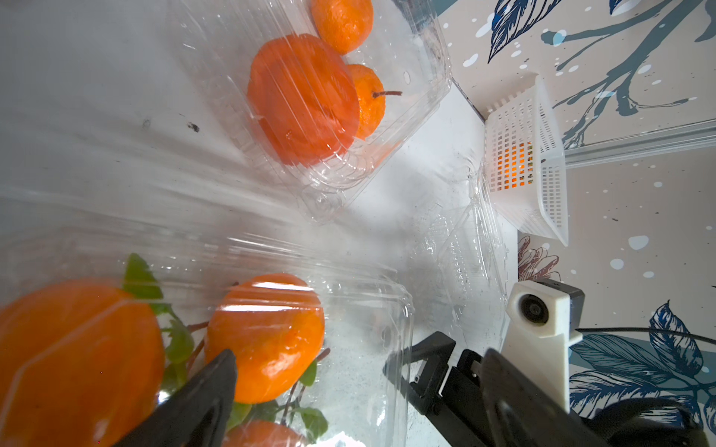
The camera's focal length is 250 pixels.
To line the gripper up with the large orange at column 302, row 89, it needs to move 32 millimetres to the left.
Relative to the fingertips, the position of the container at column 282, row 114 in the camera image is higher.
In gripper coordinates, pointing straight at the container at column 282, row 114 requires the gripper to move up.
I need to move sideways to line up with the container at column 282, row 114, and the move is 44 millimetres to the left.
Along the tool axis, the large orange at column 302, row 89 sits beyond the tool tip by 100 millimetres.
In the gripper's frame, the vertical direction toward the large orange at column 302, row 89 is up.
